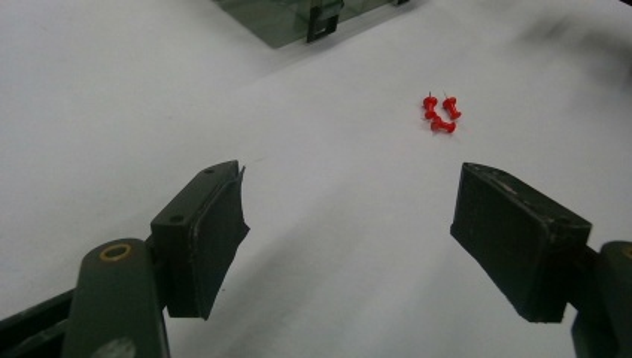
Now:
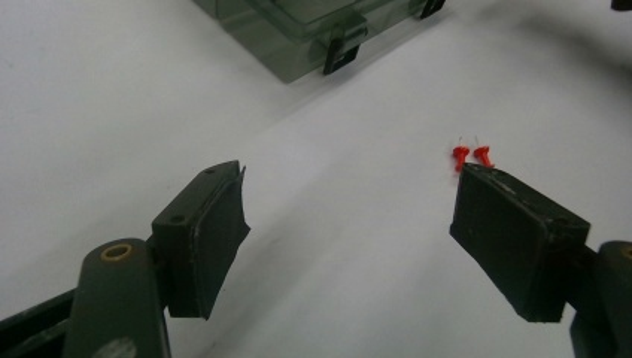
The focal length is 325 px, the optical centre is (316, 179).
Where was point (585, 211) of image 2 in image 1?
[548, 155]
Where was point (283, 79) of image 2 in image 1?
[272, 45]
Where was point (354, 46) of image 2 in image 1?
[332, 16]
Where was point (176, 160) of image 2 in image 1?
[178, 100]
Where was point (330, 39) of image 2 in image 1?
[309, 9]
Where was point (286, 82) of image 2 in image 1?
[275, 48]
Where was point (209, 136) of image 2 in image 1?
[206, 84]
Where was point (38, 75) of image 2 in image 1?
[66, 37]
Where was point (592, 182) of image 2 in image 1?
[557, 134]
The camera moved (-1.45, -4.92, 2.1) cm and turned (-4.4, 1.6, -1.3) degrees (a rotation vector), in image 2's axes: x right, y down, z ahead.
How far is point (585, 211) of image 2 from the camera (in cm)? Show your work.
In image 1: (548, 155)
Lens distortion: small
With the camera's turn undone = (548, 155) rotated by (4.4, -1.6, 1.3) degrees = (537, 136)
Shift in y = 136 − 211 = -75 px
Pixels from centre = 136 − 179 = -43 px
Depth = (focal length × move down − pixels from centre × move ahead) / shift = (325 × (-4.92) − (-43) × 2.1) / (-75) = (-1599 − (-90.3)) / (-75) = -1508.7 / (-75) = 20.1 cm
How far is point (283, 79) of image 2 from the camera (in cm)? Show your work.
In image 1: (272, 45)
Lens distortion: small
With the camera's turn undone = (272, 45) rotated by (4.4, -1.6, 1.3) degrees = (264, 13)
Shift in y = 13 − 79 = -66 px
Pixels from centre = 13 − 179 = -166 px
Depth = (focal length × move down − pixels from centre × move ahead) / shift = (325 × (-4.92) − (-166) × 2.1) / (-66) = (-1599 − (-348.6)) / (-66) = -1250.4 / (-66) = 18.9 cm
